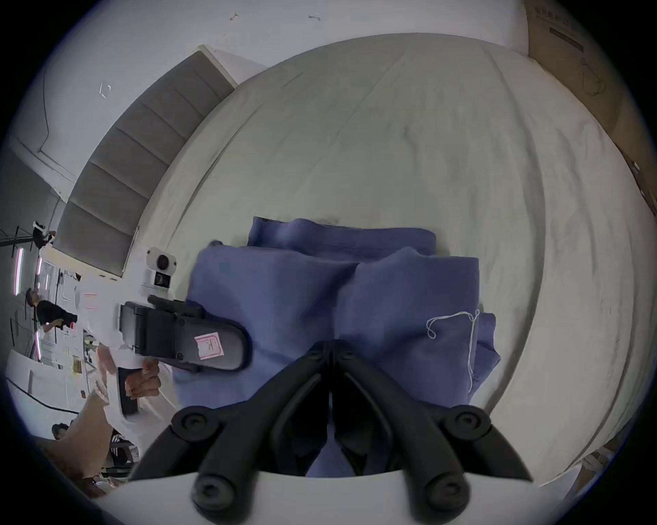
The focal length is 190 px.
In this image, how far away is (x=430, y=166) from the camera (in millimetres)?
141

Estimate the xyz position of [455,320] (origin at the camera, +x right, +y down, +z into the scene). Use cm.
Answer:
(6.7, 3.0, 8.6)

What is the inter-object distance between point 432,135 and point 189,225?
355mm

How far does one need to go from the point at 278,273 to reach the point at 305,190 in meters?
0.10

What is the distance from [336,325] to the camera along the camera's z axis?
0.11m

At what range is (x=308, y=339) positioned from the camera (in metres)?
0.12

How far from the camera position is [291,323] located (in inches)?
4.71

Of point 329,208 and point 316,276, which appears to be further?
point 329,208

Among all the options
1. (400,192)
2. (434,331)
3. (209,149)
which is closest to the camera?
(434,331)

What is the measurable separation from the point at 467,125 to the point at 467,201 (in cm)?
10.9

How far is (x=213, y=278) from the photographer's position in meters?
0.15

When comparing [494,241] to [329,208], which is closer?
[494,241]

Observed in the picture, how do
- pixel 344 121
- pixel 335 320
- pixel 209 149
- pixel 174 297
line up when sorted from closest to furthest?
pixel 335 320, pixel 344 121, pixel 174 297, pixel 209 149

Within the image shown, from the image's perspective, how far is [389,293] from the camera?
0.10m

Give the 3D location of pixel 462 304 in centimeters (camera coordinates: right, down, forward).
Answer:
(7.3, 2.2, 8.7)

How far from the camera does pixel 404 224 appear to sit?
0.445ft

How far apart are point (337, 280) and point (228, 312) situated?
9.5 centimetres

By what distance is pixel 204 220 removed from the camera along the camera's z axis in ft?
0.80

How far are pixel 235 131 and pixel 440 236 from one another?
43.4cm

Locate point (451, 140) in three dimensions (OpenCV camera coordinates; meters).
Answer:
(0.120, -0.119, 0.140)

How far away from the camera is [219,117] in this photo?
1.538 ft

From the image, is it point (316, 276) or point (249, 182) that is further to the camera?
point (249, 182)

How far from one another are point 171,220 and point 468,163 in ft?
1.58
